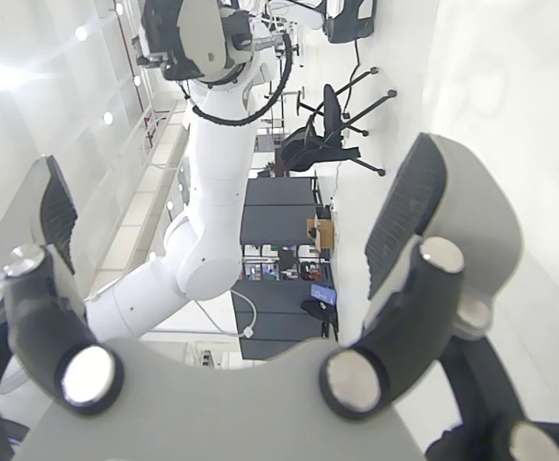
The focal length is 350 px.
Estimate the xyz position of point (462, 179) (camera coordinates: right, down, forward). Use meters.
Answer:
(0.043, -0.014, 0.090)

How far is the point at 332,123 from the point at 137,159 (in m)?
5.59

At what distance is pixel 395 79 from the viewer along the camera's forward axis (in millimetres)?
2273

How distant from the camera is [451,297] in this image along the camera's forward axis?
78 millimetres

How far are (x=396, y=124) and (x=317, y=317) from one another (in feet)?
11.32

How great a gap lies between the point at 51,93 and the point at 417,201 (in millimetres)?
6233

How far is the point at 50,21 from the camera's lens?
4.30 meters

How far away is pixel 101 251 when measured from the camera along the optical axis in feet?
20.14

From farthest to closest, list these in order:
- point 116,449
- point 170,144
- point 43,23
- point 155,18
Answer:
point 170,144 > point 43,23 > point 155,18 > point 116,449

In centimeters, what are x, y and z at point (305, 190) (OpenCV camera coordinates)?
(33.1, -58.5, 483.4)

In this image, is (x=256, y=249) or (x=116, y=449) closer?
(x=116, y=449)

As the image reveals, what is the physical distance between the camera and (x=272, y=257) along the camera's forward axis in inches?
198.40

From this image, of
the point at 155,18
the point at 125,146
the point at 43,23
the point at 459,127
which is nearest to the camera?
the point at 155,18

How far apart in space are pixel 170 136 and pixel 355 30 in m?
5.67

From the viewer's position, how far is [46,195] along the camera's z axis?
9.3cm

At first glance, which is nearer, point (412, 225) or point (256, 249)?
point (412, 225)

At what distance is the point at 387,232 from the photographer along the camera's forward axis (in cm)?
9.8

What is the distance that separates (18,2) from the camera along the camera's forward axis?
380.7 centimetres

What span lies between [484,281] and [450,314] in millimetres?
16

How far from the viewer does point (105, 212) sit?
6.12 metres

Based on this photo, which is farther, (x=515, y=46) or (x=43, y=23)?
(x=43, y=23)

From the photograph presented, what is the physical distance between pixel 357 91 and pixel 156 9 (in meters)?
3.25

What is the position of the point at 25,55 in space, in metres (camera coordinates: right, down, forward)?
(-3.728, -2.497, 4.090)
